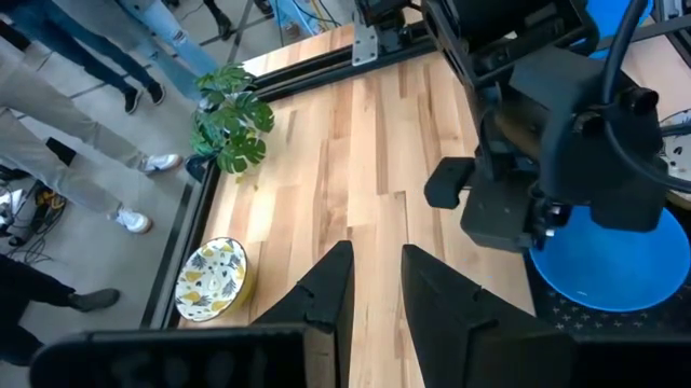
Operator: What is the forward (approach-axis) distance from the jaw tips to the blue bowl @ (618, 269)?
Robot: roughly 19.5 cm
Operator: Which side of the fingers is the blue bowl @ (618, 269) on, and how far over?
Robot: 25.0 cm right
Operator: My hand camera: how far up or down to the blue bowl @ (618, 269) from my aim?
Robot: 12.5 cm down
